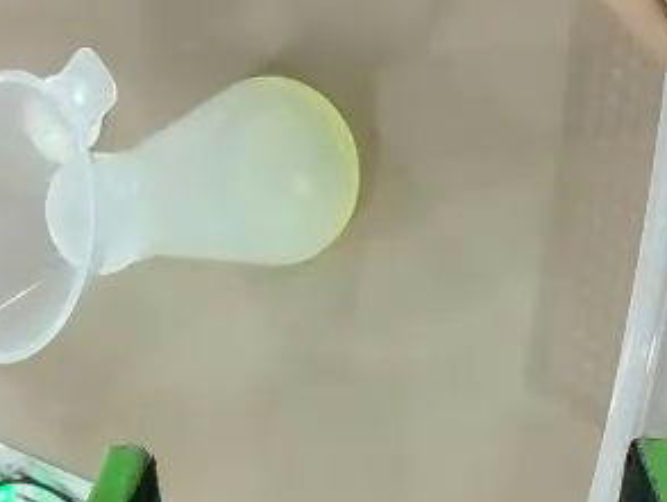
Give me the depth of pixel column 255, row 289. (Unit: cm) Number only.

49.2

Which one is deeper in the image, pixel column 189, row 241 or pixel column 116, row 412?

pixel column 116, row 412

Could you tell me how far apart pixel column 116, row 412 and pixel column 484, row 21 really are? (Unit: cm) Number only.

36.0

Check which of pixel column 280, row 1 and pixel column 579, row 3 is farther from the camera.

pixel column 280, row 1

